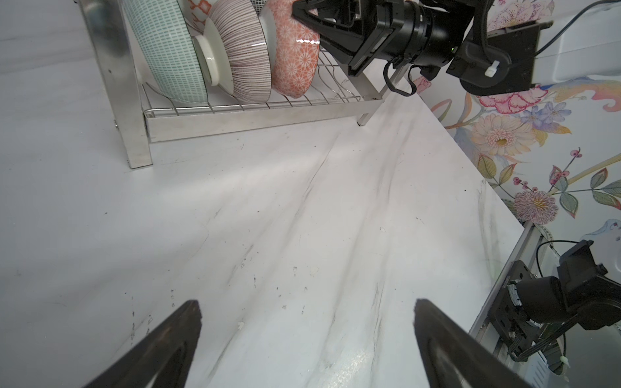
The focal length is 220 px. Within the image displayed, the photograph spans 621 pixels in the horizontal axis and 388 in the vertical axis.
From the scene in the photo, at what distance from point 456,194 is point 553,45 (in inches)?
12.93

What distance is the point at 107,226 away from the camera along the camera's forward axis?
200 millimetres

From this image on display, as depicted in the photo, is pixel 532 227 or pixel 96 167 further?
pixel 532 227

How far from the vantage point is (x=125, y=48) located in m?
0.144

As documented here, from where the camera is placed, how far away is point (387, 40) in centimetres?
23.1

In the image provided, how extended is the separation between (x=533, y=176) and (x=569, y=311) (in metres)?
0.385

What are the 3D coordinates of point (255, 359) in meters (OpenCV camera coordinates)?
(-0.050, 0.140, 0.205)

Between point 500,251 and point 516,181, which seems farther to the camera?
point 516,181

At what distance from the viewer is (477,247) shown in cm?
43.9

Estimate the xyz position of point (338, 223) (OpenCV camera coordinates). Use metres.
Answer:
(0.040, 0.038, 0.317)

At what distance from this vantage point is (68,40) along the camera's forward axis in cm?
26.1

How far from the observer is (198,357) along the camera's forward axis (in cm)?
18.9

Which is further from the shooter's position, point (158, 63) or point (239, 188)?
point (239, 188)

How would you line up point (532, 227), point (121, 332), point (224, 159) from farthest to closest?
point (532, 227)
point (224, 159)
point (121, 332)

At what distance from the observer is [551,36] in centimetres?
21.1

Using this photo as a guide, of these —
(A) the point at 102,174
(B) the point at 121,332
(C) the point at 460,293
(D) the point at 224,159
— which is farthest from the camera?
(C) the point at 460,293

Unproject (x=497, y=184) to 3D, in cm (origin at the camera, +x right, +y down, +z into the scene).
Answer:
(53.6, -2.7, 64.3)

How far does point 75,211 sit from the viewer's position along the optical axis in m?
0.194

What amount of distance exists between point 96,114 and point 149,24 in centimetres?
12.8

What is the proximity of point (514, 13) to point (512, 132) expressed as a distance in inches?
10.55

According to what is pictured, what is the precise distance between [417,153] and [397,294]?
317 mm

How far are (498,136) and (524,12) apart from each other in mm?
273

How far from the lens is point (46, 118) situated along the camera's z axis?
21.5 centimetres
